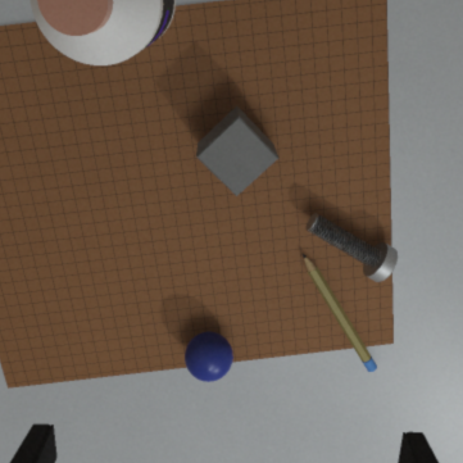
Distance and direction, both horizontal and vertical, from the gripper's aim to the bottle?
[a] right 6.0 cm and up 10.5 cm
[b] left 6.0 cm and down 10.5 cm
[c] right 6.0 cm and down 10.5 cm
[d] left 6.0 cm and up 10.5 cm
d
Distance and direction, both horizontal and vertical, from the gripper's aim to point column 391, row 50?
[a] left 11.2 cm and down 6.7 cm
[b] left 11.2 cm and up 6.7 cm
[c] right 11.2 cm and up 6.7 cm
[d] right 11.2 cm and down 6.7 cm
c
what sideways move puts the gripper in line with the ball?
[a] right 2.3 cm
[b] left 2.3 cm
b
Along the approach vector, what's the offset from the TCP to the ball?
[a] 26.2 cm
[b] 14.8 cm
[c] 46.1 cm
a
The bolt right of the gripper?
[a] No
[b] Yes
b
